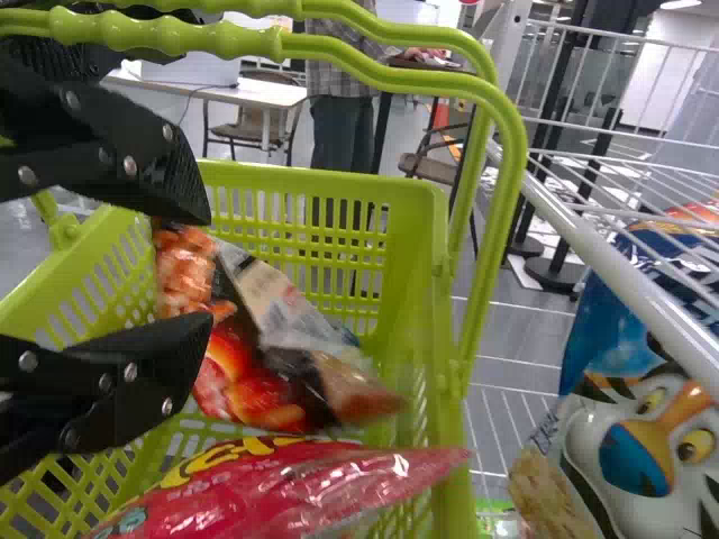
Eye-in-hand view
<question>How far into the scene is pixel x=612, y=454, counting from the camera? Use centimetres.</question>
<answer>The camera is separated from pixel x=612, y=454 by 30.6 centimetres.</answer>
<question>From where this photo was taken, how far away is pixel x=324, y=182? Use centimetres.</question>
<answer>Pixel x=324, y=182 appears at a camera distance of 38.5 centimetres.</answer>
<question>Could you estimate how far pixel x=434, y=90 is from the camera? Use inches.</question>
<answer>From the viewpoint of this photo, pixel x=434, y=90 is 6.2 inches away.</answer>
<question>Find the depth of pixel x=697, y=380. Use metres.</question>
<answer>The camera is separated from pixel x=697, y=380 by 0.121 metres.</answer>
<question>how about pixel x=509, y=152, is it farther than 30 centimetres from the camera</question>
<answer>No.</answer>
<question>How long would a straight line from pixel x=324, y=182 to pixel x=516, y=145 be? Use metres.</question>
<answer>Taking depth into account, pixel x=324, y=182 and pixel x=516, y=145 are 0.239 metres apart.</answer>
